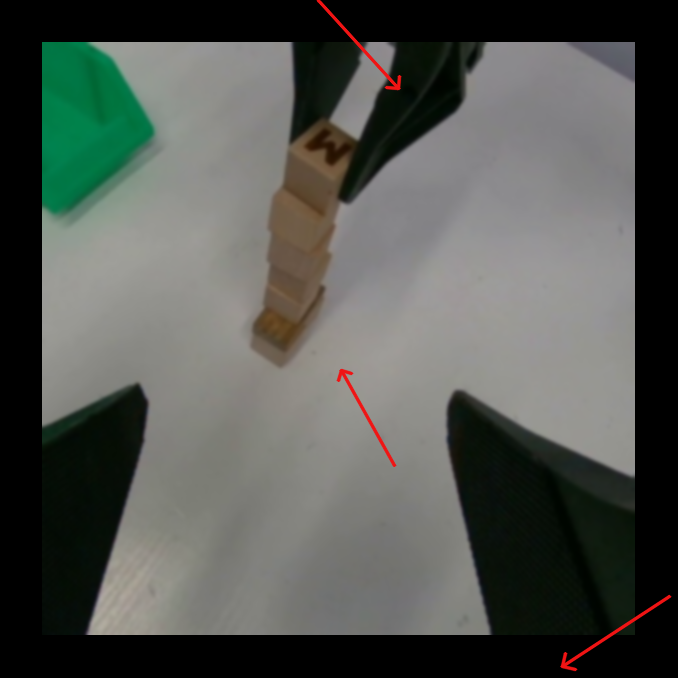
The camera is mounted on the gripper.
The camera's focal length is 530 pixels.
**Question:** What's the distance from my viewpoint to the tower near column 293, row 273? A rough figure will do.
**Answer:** 33 cm

